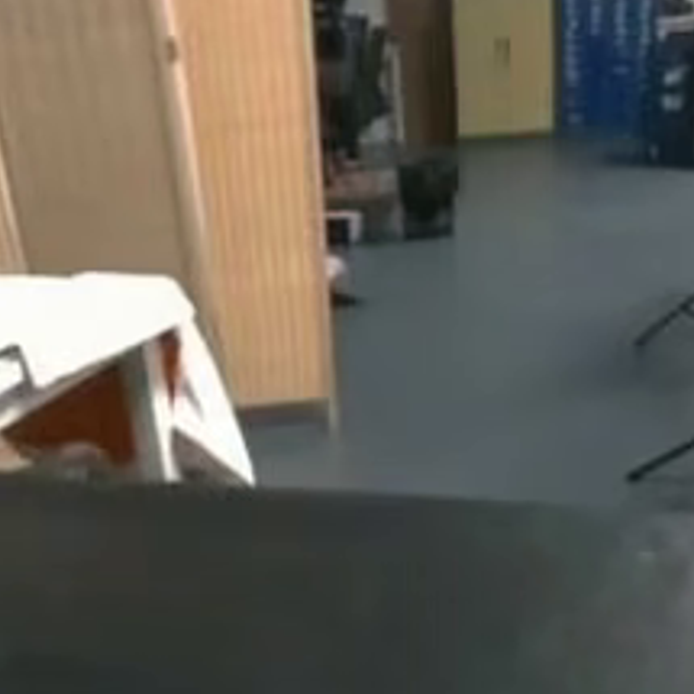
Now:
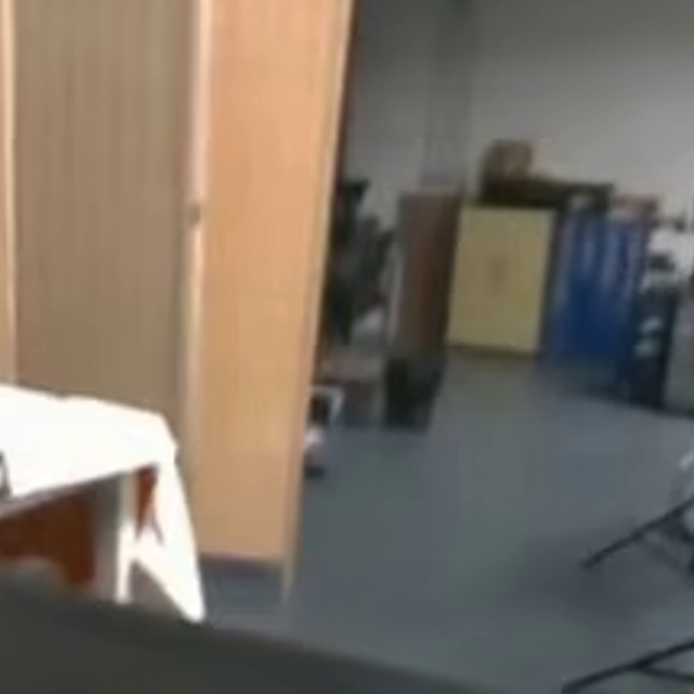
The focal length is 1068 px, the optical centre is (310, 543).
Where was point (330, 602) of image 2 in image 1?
[382, 430]
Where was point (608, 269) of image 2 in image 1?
[620, 23]
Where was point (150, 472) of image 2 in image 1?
[172, 336]
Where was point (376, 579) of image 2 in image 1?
[424, 399]
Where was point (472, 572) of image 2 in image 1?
[521, 375]
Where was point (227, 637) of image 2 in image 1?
[270, 497]
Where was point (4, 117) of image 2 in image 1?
out of view
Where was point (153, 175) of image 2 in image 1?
[117, 17]
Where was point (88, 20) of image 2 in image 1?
out of view
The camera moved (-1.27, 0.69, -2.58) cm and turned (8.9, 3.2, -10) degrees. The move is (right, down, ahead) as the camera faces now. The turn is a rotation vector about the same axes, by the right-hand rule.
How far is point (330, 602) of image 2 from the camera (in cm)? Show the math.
Same point in image 1: (382, 430)
Lens distortion: small
Without the rotation = (382, 430) rotated by (-8.9, -3.2, 10) degrees = (326, 605)
Disparity in x = 326 - 330 = -4 px, too small to triangulate
Depth ≈ 303.5 cm
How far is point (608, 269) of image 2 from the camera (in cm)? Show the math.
Same point in image 1: (620, 23)
Lens distortion: small
Without the rotation = (620, 23) rotated by (-8.9, -3.2, 10) degrees = (606, 272)
Disparity in y = 272 - 269 = 3 px, too small to triangulate
Depth ≈ 773.2 cm
